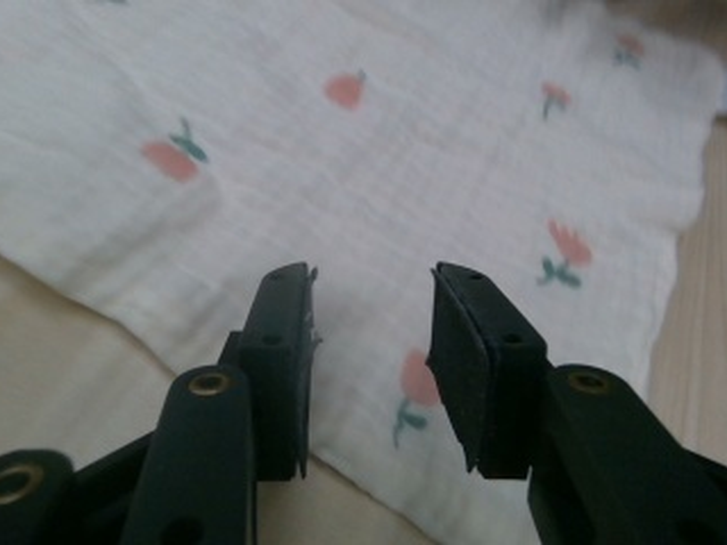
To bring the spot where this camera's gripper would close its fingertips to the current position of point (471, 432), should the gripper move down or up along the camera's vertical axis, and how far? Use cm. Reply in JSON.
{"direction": "down", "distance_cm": 1.8}

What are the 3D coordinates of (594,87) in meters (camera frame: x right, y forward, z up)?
(0.109, 0.242, 0.088)

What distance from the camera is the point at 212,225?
147 mm

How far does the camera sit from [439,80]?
0.703ft

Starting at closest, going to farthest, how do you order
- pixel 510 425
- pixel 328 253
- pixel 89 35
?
pixel 510 425 < pixel 328 253 < pixel 89 35

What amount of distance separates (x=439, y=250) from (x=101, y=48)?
143 millimetres

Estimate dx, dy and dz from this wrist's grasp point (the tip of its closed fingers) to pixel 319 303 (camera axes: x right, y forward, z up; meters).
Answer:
(-0.014, 0.030, -0.001)

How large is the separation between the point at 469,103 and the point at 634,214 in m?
0.079

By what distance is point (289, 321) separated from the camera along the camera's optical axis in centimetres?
8.0

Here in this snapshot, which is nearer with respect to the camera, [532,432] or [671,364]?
[532,432]

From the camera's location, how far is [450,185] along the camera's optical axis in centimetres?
18.3

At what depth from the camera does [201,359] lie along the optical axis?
12.6 centimetres

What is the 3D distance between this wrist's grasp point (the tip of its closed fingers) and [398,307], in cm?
3.8

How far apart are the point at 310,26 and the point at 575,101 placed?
0.124 meters

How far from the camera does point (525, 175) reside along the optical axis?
196 mm

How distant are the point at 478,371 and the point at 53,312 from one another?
0.352 feet

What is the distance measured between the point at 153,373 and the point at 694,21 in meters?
0.357

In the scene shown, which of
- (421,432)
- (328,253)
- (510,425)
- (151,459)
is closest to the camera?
(151,459)

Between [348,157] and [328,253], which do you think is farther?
[348,157]

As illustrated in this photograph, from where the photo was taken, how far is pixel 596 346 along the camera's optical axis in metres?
0.162

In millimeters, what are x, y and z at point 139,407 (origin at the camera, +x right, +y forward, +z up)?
(-54, 116, -33)

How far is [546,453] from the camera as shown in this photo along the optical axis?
0.238 feet

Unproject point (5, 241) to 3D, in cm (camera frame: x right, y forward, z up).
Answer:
(-9.8, 12.7, 0.8)

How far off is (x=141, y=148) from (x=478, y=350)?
0.427 ft

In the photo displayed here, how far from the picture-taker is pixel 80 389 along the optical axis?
114 mm

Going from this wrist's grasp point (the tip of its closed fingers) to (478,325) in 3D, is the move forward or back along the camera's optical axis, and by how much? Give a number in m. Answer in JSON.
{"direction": "back", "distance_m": 0.034}

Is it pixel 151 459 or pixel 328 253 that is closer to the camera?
pixel 151 459
